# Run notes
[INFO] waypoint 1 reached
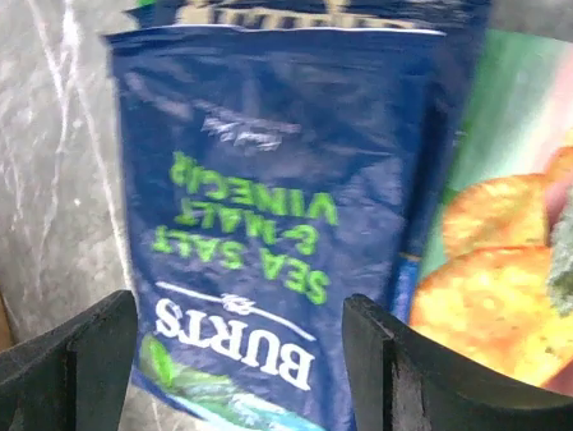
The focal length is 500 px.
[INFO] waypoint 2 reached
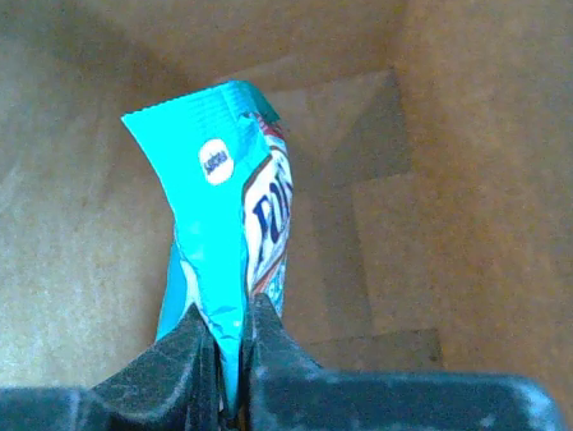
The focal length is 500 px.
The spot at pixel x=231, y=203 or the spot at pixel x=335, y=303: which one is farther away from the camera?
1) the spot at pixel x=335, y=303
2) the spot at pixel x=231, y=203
1
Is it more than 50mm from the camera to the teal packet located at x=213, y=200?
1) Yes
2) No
1
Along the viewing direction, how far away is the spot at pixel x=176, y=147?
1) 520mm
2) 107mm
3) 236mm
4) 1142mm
2
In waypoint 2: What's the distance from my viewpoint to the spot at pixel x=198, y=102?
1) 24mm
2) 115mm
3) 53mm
2
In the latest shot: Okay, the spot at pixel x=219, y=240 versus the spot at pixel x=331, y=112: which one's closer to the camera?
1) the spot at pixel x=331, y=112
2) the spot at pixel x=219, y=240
2
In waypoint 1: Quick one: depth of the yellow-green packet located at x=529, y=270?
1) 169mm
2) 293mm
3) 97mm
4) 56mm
1
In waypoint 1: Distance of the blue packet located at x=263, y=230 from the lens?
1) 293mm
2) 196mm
2
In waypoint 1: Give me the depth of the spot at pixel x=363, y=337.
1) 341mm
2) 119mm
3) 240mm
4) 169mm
2
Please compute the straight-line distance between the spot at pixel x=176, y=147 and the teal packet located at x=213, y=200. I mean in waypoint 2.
14mm
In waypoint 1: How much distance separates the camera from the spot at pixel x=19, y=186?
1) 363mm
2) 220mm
1
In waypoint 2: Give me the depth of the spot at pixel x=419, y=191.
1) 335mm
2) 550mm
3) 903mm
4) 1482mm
1
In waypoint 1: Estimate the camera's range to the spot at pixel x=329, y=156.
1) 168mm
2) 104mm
1
